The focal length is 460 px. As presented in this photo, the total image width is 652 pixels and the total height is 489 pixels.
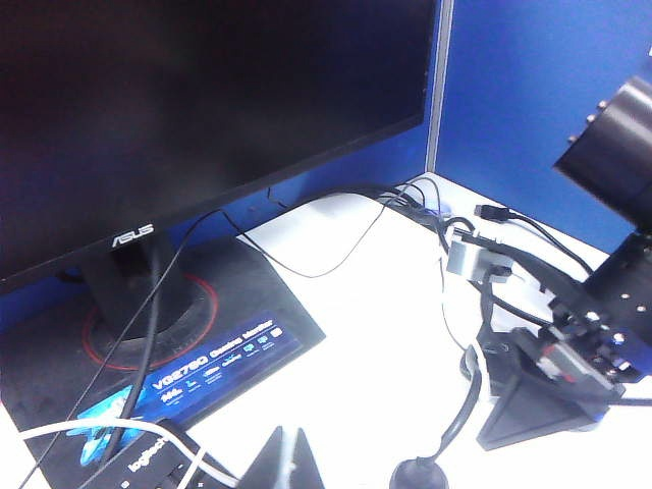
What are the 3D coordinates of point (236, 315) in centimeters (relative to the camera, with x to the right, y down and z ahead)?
(-9.6, 6.8, 45.2)

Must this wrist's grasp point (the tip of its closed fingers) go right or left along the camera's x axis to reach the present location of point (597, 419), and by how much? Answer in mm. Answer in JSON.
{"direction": "right", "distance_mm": 148}

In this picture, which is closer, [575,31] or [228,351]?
[228,351]

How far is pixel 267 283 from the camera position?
1.603 feet

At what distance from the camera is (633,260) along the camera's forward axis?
249 mm

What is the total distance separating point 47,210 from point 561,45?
0.56 m

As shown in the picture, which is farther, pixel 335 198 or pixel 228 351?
pixel 335 198

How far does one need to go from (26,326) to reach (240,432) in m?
0.25

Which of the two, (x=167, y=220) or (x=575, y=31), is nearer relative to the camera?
(x=167, y=220)

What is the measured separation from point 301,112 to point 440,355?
9.83 inches

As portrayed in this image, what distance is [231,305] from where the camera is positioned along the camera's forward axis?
1.522 feet

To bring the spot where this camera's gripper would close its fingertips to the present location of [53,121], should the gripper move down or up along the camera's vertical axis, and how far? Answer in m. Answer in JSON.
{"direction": "up", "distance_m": 0.114}

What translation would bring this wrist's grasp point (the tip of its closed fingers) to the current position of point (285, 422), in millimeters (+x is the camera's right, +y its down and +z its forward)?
(-30, 103, 276)

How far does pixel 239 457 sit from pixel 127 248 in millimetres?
191

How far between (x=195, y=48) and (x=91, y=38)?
6.7 centimetres

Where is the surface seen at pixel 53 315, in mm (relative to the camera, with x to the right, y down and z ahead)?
(-280, 69, 463)

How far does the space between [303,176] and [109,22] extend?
351 mm

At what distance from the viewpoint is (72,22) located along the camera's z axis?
0.27 m

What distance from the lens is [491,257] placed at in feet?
1.00

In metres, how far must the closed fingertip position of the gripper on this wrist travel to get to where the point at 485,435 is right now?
0.24

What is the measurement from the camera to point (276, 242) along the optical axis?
0.56 m

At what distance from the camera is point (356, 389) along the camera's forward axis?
0.39 metres

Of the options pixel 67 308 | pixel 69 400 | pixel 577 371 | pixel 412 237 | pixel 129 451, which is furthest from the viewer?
pixel 412 237

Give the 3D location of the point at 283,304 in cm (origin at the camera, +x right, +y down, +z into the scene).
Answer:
(-5.1, 5.9, 46.4)

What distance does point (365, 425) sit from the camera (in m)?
0.37

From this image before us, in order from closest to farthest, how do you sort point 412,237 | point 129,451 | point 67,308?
1. point 129,451
2. point 67,308
3. point 412,237

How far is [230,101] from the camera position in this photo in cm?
35.6
